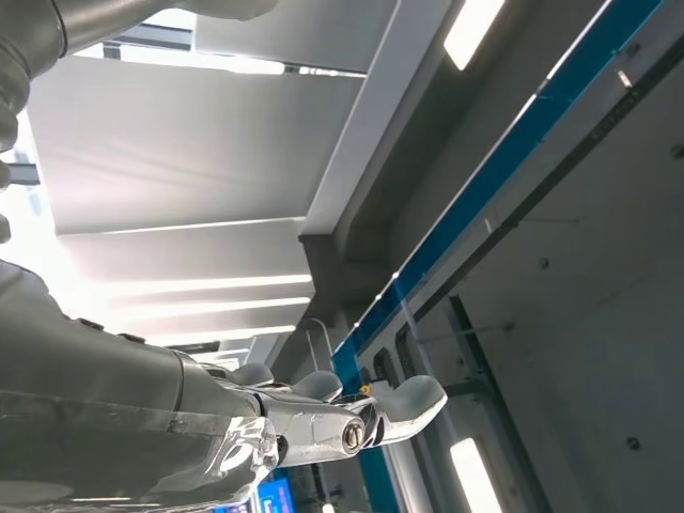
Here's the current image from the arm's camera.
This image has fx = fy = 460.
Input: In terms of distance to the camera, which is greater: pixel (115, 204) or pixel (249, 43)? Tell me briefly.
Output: Pixel (115, 204) is further away.
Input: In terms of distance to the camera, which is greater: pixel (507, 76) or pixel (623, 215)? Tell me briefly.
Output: Pixel (507, 76) is further away.
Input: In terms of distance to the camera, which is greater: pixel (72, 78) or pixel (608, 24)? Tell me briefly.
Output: Pixel (72, 78) is further away.
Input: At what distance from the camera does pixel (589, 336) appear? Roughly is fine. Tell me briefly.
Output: Estimated at 218 cm.
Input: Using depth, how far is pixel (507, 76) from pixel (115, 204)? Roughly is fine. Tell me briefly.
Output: Close to 275 cm.
